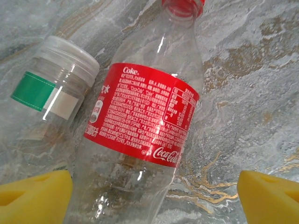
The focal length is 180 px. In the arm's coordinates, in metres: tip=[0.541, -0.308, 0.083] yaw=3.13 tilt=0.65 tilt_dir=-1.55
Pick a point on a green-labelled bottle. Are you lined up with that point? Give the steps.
Green-labelled bottle: at (51, 93)
Spot straight below the gripper: (156, 170)
Error right in the image ~ -0.062 m
Error up in the image ~ 0.049 m
Image right, in the arm's axes = (cos(yaw), sin(yaw)) = (cos(3.13), sin(3.13)) = (-1.000, 0.012)
Image up, in the arm's axes = (-sin(yaw), cos(yaw)) = (-0.012, -1.000)
Move = error right * image right + error up * image up = -0.062 * (-1.000, 0.012) + 0.049 * (-0.012, -1.000) = (0.061, -0.050) m
Goal = tip + move = (0.541, -0.308) + (0.061, -0.050) = (0.602, -0.358) m
Length of the move = sqrt(0.061**2 + (-0.050)**2) = 0.079 m
Lined up (within 0.02 m)? 0.079 >= 0.02, so no
